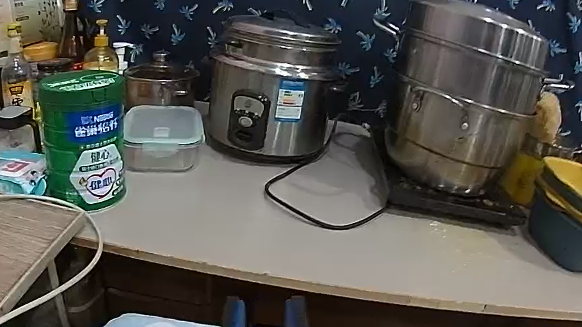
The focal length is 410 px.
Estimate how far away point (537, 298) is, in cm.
51.1
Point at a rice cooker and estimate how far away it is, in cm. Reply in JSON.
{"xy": [273, 100], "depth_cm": 70.6}
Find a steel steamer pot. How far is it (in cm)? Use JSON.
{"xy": [469, 64], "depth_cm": 55.8}
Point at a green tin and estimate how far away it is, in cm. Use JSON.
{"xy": [81, 104], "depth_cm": 48.7}
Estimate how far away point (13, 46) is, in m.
0.655
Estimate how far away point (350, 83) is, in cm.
99.2
